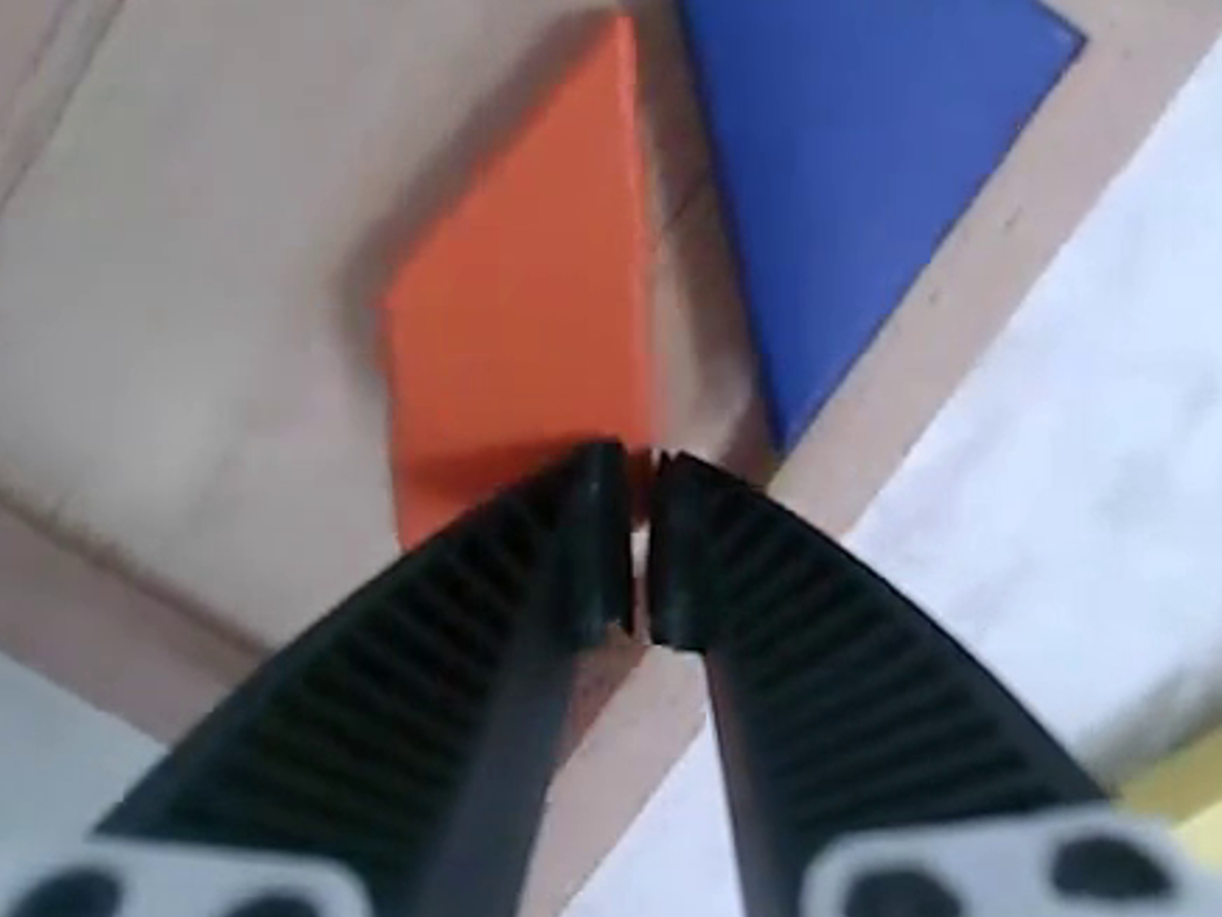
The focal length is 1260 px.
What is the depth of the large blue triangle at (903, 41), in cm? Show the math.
Real span ≈ 3.3 cm
Edge pixels: (696, 87), (1048, 9)
Span in pixels = √((1048 − 696)² + (87 − 9)²) = 361 px
Distance from the camera = focal length × real span / span in pixels = 1260 × 3.3 / 361 = 11.5 cm
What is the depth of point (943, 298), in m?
0.122
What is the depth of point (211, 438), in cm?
12.9
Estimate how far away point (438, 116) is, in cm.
12.0
